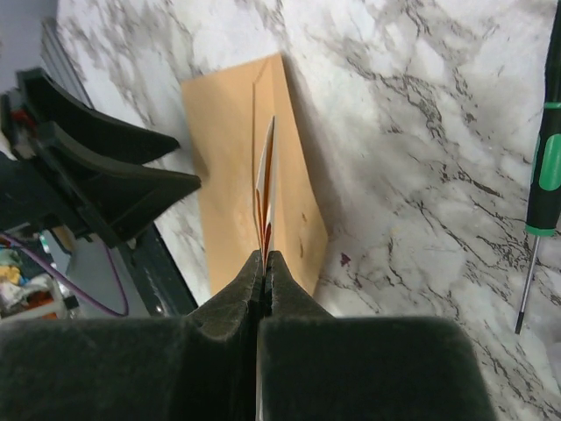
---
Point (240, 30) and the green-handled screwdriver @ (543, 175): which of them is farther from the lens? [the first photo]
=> point (240, 30)
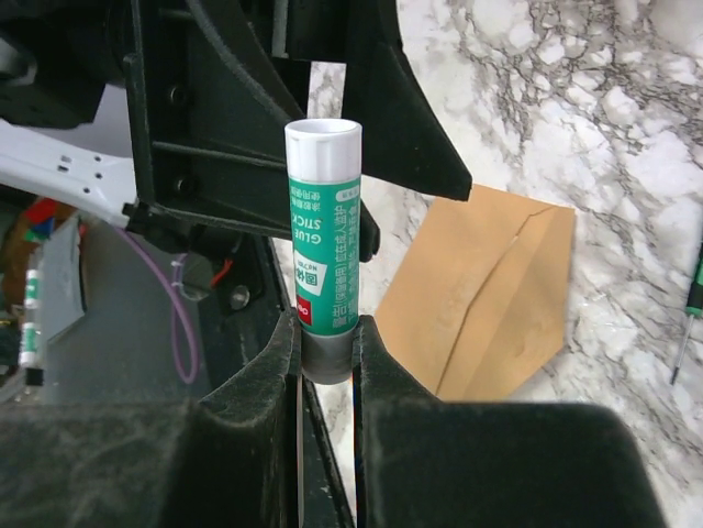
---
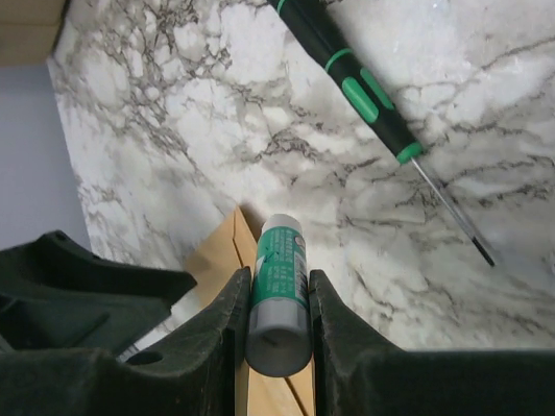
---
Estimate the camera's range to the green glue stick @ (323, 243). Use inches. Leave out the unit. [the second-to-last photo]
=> 4.4
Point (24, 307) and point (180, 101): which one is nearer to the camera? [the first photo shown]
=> point (180, 101)
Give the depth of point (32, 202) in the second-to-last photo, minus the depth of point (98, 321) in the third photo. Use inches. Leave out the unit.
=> 86.9
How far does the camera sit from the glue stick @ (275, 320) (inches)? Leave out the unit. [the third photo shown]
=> 4.5
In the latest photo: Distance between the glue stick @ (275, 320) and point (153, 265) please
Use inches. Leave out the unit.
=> 13.5
